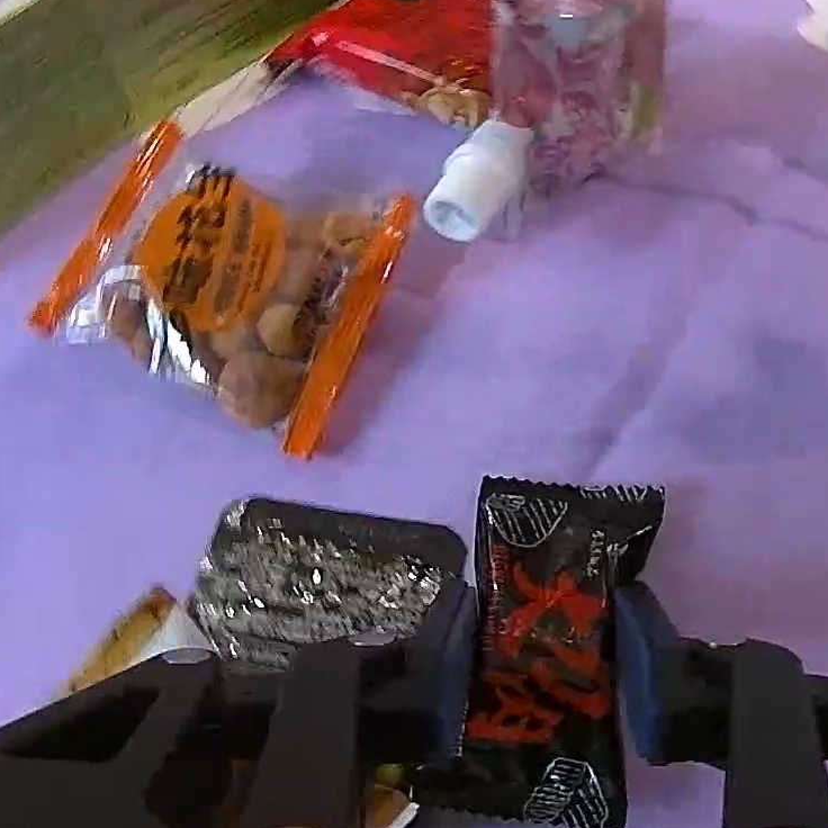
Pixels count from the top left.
Can I get the width of the white cap? 1.9 cm.
Locate a purple tablecloth and estimate the distance from the camera (cm). x=817, y=376, 20.4 cm
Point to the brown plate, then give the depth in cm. Brown plate not visible.
Locate the orange-edged nut packet and estimate the distance from the camera (cm). x=234, y=296, 19.9 cm
